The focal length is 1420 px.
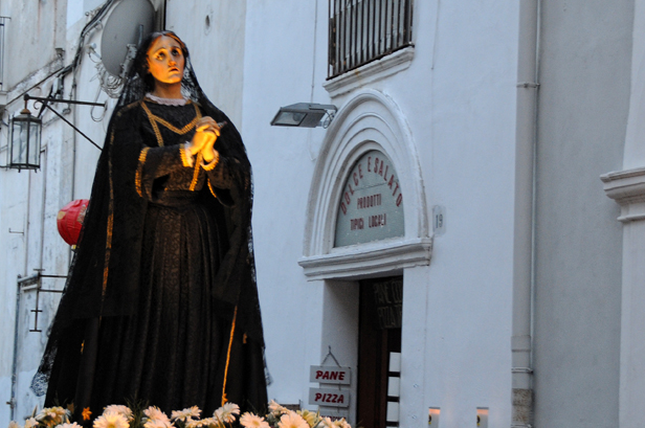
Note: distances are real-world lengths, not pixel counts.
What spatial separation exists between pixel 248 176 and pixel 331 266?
515cm

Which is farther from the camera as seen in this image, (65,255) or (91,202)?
(65,255)

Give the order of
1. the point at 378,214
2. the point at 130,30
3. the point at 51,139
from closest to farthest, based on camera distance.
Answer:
1. the point at 378,214
2. the point at 130,30
3. the point at 51,139

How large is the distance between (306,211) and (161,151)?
571 cm

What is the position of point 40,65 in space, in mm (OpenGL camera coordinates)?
(-3617, 1907, -18133)

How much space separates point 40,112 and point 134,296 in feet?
36.3

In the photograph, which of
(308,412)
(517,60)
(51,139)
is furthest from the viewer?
(51,139)

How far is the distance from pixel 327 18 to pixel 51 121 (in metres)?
7.10

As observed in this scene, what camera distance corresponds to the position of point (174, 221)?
564 centimetres

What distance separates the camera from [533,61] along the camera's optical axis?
341 inches

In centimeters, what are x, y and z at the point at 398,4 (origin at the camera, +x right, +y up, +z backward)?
(54, 149, -1015)

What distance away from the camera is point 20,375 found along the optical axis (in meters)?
17.5

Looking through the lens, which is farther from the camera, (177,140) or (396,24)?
(396,24)

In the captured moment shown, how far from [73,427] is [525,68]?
4692 mm

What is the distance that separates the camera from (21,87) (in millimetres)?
18847

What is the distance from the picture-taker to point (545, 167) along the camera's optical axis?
849cm

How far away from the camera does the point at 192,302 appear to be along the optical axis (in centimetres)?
560

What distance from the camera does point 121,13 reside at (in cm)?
1433

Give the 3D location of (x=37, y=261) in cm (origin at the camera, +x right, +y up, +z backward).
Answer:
(-350, -58, -1731)

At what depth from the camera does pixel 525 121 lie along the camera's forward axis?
8599mm

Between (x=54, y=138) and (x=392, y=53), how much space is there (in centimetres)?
801

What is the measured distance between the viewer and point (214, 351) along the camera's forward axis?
558 cm
